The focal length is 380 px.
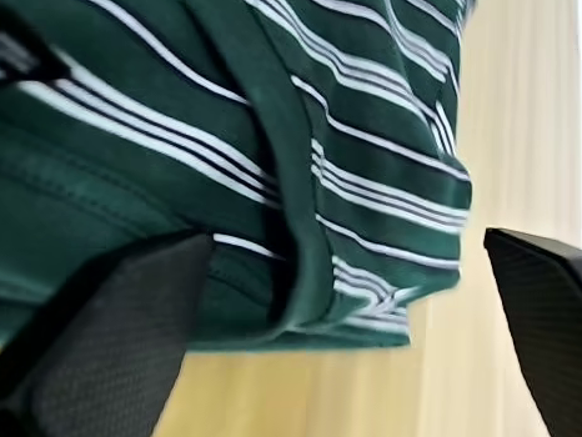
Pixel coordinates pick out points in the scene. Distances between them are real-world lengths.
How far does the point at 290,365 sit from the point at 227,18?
0.113m

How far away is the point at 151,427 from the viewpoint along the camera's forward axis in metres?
0.076

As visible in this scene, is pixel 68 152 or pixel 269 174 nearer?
pixel 68 152

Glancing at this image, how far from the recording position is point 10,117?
0.076m

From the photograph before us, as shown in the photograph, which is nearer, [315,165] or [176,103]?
[176,103]

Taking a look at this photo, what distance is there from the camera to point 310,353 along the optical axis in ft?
0.468

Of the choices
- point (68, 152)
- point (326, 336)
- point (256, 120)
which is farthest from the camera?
point (326, 336)

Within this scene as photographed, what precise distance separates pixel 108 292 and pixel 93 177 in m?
0.033

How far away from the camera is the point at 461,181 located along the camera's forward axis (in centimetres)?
18.3

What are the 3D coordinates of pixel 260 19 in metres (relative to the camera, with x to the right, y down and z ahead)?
(-0.009, -0.059, 0.112)

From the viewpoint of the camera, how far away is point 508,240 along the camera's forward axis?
0.084 meters

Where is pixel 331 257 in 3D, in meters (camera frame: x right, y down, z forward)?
(0.015, 0.014, 0.134)

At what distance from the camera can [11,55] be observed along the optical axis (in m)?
0.076

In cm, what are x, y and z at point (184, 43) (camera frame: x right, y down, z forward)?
(-2.7, -4.5, 9.7)

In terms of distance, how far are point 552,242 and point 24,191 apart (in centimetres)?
10.7

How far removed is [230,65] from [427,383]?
0.207 meters

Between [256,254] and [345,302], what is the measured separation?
48 mm

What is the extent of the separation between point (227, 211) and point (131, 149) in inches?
1.16

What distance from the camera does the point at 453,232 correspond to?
0.592 ft

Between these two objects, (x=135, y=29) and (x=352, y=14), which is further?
(x=352, y=14)

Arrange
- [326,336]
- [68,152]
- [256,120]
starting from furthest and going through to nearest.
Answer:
1. [326,336]
2. [256,120]
3. [68,152]

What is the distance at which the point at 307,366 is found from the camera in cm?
14.4

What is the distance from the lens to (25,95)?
77 millimetres
